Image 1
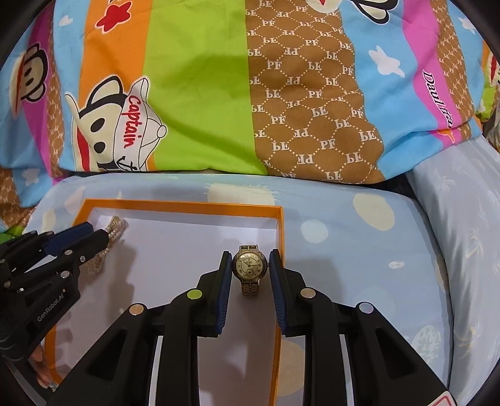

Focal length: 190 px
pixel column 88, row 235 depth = 11.9 cm
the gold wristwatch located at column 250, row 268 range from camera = 12.2 cm
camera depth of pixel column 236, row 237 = 15.8 cm
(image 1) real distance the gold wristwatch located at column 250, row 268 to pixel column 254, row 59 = 22.9 cm
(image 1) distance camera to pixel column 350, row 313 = 6.6 cm
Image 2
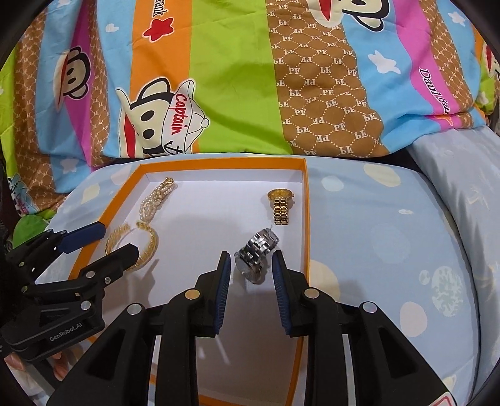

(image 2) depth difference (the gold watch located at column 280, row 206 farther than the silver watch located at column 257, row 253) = 3.8 cm
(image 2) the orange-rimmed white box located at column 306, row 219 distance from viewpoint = 14.0 cm
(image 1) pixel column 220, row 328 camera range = 6.6 cm
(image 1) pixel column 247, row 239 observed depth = 15.7 cm
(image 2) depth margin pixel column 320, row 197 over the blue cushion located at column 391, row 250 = 5.2 cm
